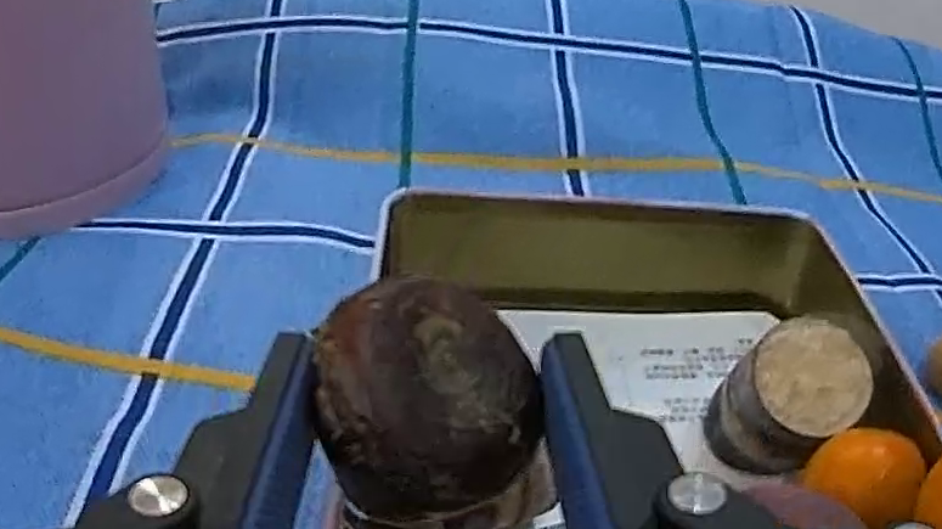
<question>Jaw opening for the dark brown round fruit located at (426, 390)? Answer in a sentence.</question>
<answer>A grasp on the dark brown round fruit located at (426, 390) requires a jaw opening of about 34 mm.</answer>
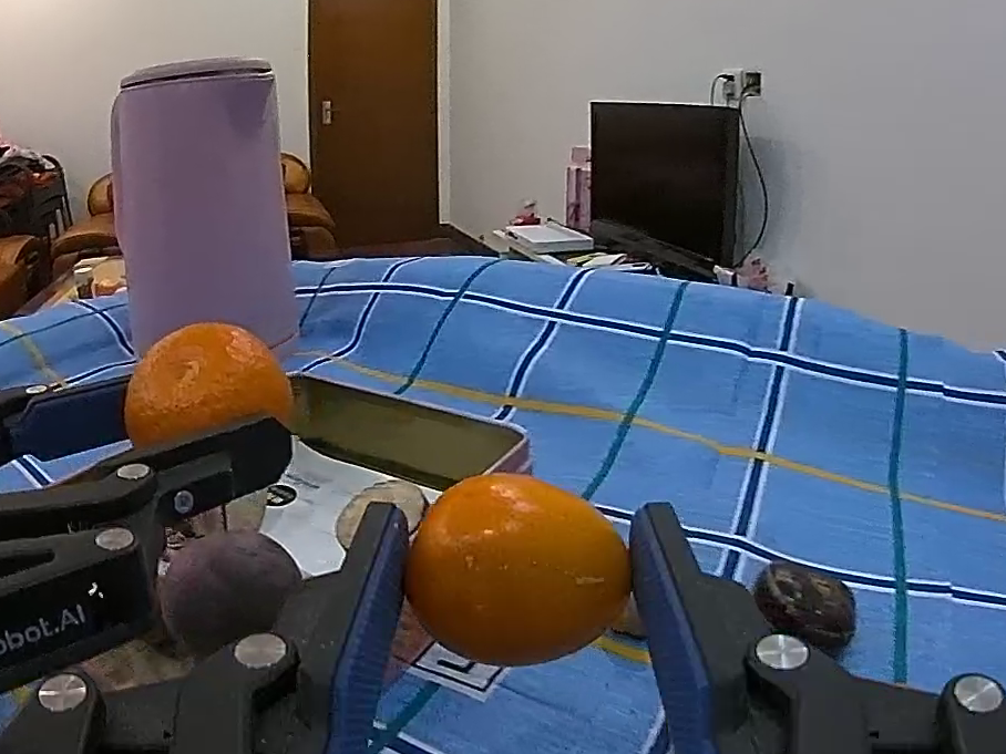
<question>Jaw opening for the small orange fruit located at (515, 569)? Answer in a sentence.</question>
<answer>A grasp on the small orange fruit located at (515, 569) requires a jaw opening of about 37 mm.</answer>
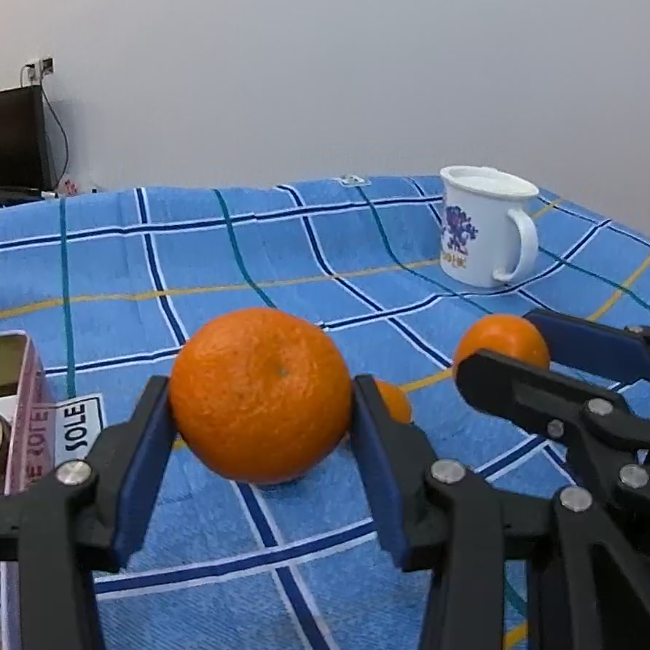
<question>Jaw opening for the large orange located at (259, 388)? Answer in a sentence.</question>
<answer>A grasp on the large orange located at (259, 388) requires a jaw opening of about 43 mm.</answer>
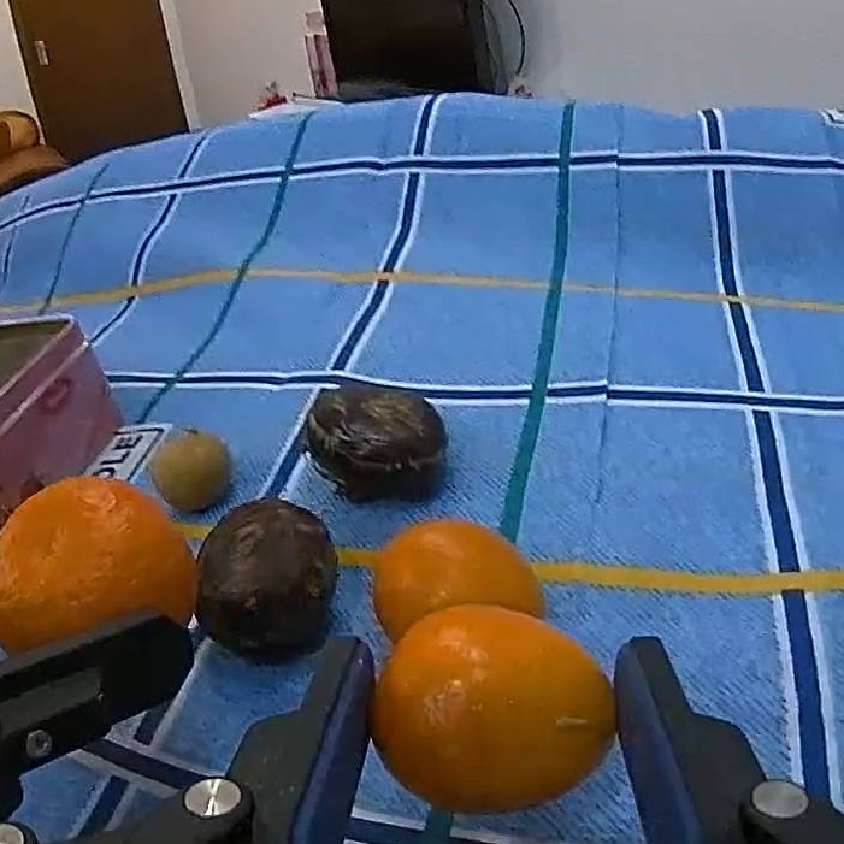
<question>Jaw opening for the oval orange located at (490, 709)? Answer in a sentence.</question>
<answer>A grasp on the oval orange located at (490, 709) requires a jaw opening of about 37 mm.</answer>
